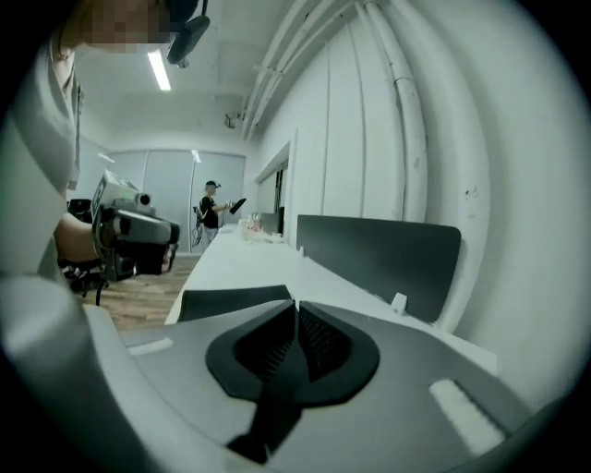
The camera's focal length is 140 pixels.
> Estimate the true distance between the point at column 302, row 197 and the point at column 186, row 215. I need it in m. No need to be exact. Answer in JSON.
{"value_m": 2.90}
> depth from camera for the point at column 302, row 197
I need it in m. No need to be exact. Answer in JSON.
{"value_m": 1.13}
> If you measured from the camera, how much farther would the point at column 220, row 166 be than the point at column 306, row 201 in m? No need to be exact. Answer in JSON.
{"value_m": 1.73}
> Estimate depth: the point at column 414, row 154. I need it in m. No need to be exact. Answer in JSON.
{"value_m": 0.34}
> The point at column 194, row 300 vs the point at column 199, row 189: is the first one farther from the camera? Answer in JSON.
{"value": false}
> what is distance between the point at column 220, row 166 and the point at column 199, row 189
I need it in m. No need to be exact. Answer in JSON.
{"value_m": 0.71}
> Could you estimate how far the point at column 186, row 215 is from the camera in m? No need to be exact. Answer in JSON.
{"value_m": 2.56}
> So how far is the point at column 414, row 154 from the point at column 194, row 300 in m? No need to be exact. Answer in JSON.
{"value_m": 0.77}
